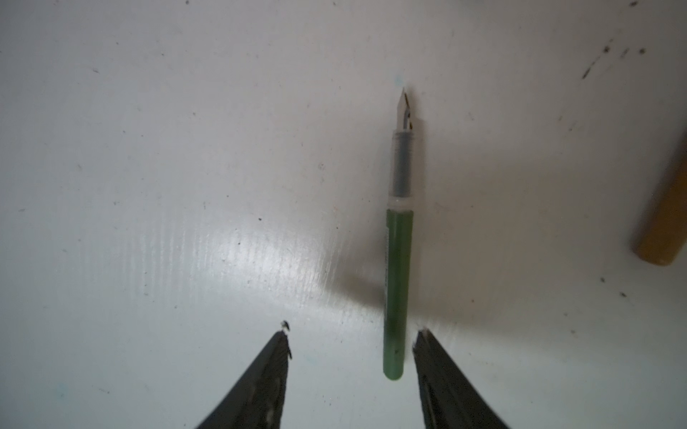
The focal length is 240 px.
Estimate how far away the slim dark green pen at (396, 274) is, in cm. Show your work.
Real span ≈ 13.0 cm
Endpoints: (390, 379), (407, 92)
Span in the image = √((407 − 390)² + (379 − 92)²) = 288 px
Depth = focal length × real span ÷ span in the image = 240 × 13.0 ÷ 288 = 10.8 cm
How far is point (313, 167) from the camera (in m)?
0.11
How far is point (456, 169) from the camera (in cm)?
10.7
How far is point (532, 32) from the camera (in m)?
0.10
